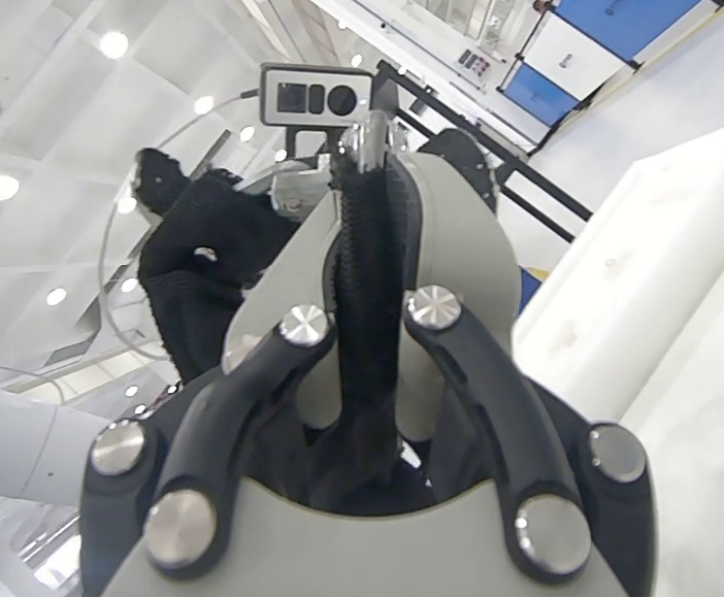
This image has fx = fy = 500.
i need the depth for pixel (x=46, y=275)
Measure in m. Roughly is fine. 4.74m
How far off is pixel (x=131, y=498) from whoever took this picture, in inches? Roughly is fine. 3in
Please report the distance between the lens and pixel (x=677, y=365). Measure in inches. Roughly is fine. 14in
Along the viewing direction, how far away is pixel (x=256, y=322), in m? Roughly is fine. 0.09m
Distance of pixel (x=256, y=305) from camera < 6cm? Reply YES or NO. NO
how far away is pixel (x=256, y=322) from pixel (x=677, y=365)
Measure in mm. 366mm
